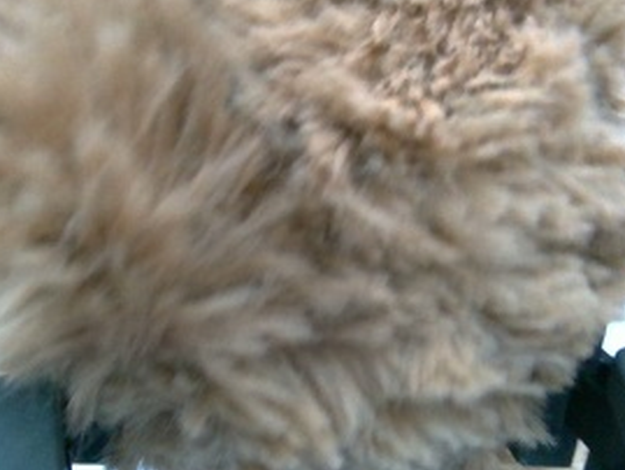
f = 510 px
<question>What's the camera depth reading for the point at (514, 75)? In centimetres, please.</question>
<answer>6.5</answer>
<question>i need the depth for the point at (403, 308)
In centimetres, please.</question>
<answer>6.7</answer>
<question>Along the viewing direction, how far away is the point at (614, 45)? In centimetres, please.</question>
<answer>6.7</answer>
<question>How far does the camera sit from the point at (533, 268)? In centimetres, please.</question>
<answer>7.0</answer>
